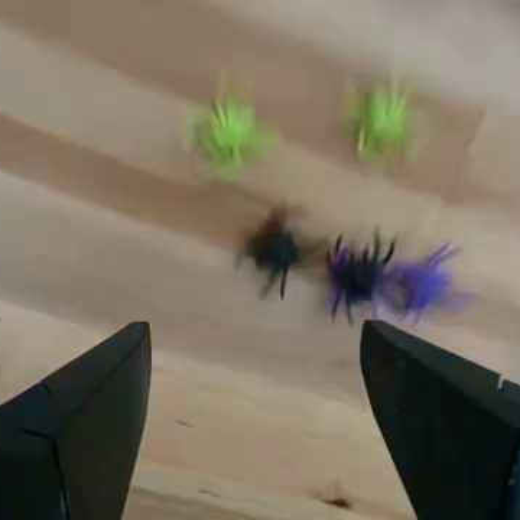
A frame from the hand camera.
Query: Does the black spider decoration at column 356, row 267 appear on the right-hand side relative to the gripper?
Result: yes
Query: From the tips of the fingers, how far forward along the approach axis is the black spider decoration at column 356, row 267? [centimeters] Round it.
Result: Counting only the direction the gripper points, the black spider decoration at column 356, row 267 is ahead of the jaw tips by 7 cm.
